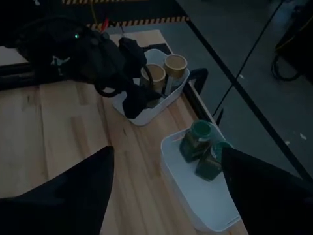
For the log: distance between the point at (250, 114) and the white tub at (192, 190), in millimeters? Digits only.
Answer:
1465
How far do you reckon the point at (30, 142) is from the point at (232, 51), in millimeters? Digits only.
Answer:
2177
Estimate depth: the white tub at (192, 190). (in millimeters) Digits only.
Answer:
462
